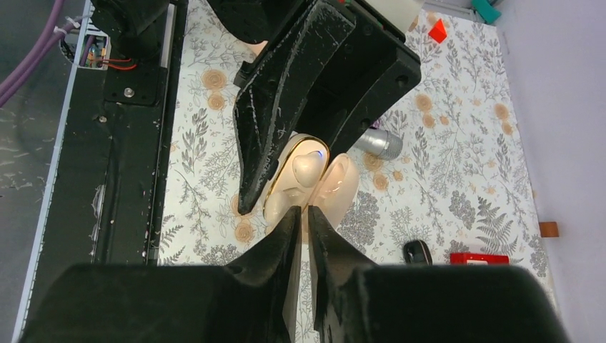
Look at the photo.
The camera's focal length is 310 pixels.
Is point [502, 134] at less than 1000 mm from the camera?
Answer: Yes.
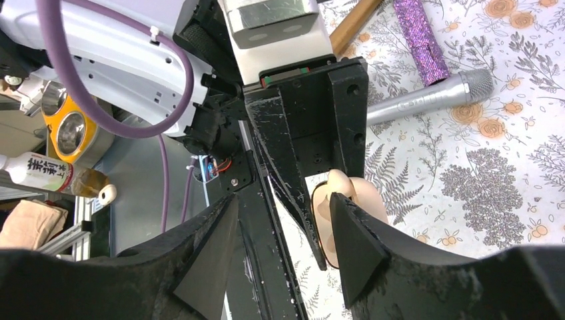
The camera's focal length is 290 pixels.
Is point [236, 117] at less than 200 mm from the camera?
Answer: No.
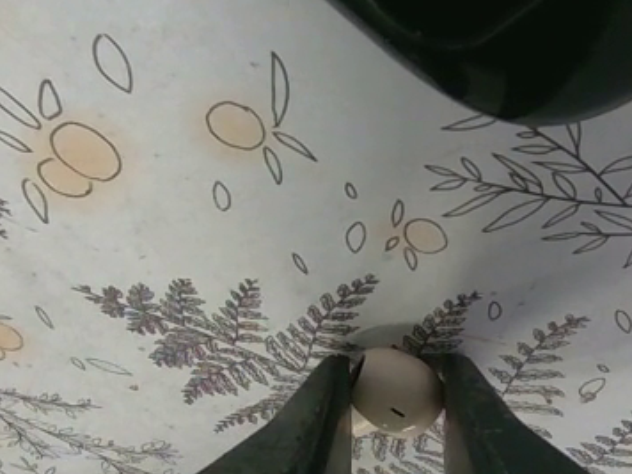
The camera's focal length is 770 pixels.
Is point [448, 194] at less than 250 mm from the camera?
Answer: Yes.
